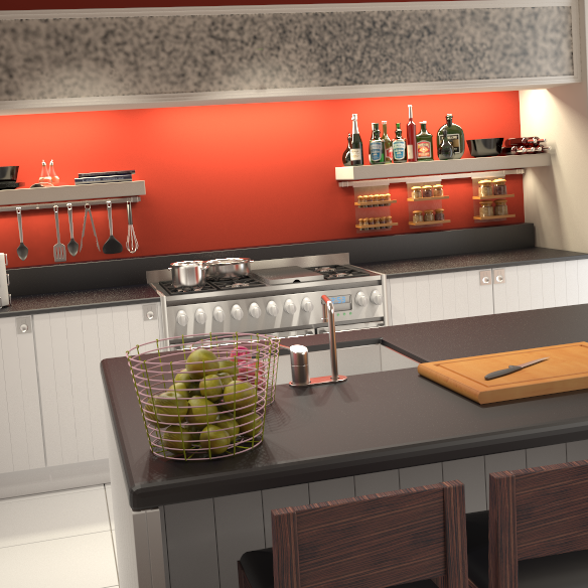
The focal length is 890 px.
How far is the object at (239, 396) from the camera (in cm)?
210.8
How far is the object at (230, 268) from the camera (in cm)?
546.9
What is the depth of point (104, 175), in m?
5.36
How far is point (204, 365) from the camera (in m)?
2.06
